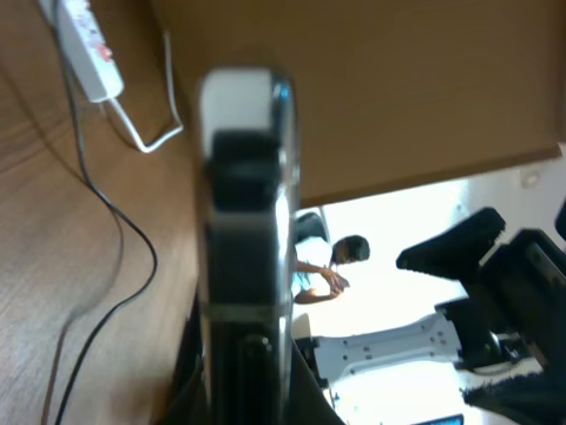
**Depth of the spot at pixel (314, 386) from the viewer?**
6.6 cm.

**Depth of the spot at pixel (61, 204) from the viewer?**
33.6 cm.

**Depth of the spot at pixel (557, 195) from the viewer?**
306.7 cm.

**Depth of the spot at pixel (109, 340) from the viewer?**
35.3 cm.

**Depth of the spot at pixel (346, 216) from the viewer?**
300.1 cm.

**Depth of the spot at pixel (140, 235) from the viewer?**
46.6 cm.

